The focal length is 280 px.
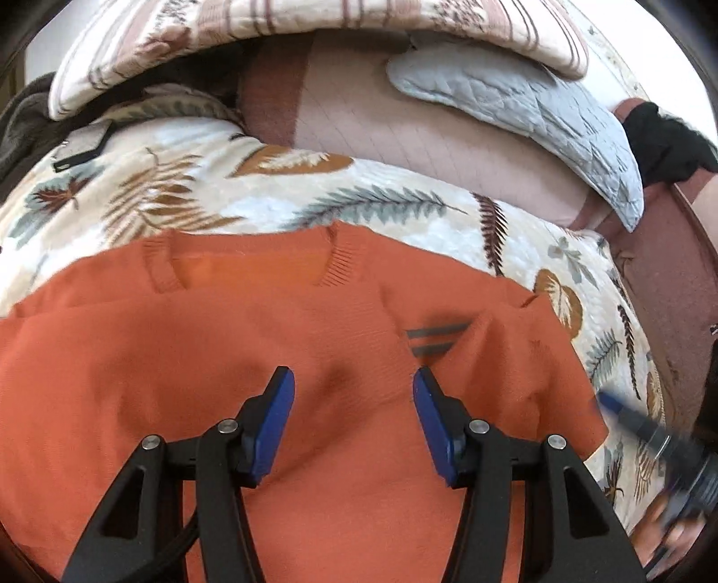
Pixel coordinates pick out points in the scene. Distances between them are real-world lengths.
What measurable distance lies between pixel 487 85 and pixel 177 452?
429 millimetres

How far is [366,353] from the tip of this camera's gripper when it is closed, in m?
0.051

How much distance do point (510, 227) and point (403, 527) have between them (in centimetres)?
40.7

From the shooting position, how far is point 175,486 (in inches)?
2.38

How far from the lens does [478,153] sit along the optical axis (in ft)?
1.221

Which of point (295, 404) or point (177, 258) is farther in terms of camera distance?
point (177, 258)

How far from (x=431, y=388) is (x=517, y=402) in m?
0.094

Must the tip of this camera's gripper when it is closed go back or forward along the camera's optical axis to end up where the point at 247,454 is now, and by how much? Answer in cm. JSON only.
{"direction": "back", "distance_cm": 5.9}

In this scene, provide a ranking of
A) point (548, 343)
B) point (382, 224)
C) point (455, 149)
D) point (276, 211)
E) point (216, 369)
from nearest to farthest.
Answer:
point (216, 369) < point (548, 343) < point (276, 211) < point (382, 224) < point (455, 149)

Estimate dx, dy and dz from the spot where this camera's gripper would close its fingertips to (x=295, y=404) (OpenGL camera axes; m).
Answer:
(-0.033, -0.025, -0.019)

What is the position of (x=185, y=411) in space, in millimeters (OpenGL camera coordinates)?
(-93, -61, -124)

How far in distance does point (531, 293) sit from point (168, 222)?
1.250 ft

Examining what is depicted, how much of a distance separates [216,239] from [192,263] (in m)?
0.032

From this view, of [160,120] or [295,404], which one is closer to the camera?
[295,404]

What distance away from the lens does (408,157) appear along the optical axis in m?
0.379

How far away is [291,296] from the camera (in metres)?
0.189

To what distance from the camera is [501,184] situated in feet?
1.365

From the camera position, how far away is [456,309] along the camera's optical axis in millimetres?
226

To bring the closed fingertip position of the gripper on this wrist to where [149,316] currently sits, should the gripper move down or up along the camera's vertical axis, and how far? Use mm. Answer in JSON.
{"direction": "up", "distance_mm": 24}

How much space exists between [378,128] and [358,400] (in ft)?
1.175

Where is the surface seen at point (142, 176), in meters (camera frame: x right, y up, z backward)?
(-0.226, 0.133, -0.211)

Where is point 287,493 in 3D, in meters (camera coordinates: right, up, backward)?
(-0.036, -0.106, -0.122)

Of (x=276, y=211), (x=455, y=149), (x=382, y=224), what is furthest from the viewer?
(x=455, y=149)

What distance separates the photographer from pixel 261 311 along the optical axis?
0.569ft

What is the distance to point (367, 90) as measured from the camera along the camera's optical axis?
298 millimetres

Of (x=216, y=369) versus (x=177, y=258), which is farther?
(x=177, y=258)

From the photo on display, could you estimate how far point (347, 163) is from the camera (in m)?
0.334
